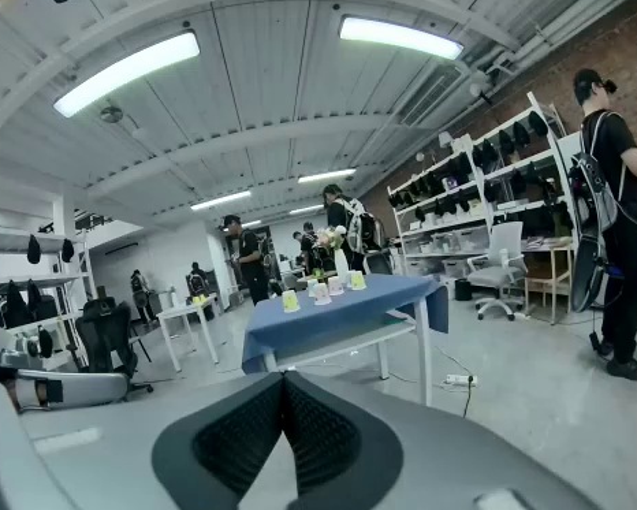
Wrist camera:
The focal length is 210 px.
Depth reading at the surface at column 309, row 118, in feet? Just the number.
9.0
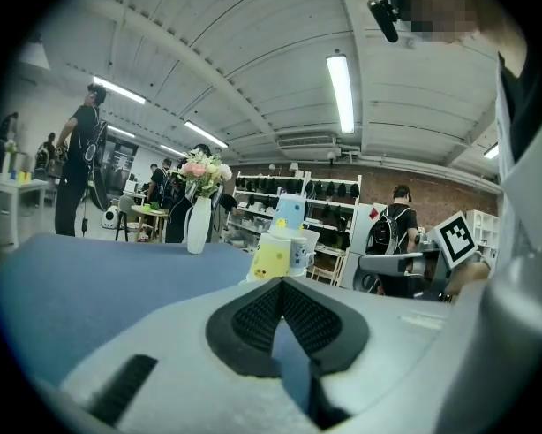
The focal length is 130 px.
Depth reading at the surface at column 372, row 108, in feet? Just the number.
4.4
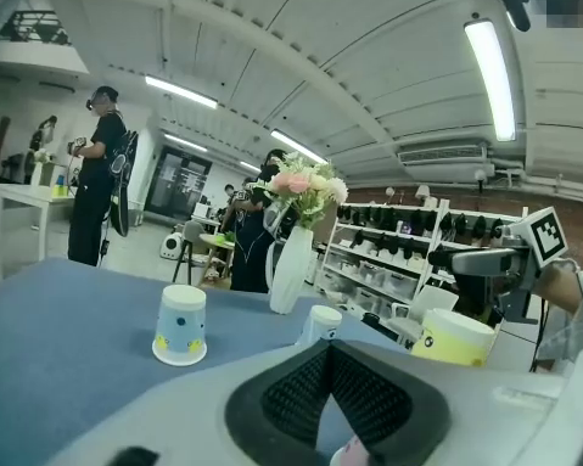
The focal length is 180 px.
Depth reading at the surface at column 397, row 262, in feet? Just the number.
7.4
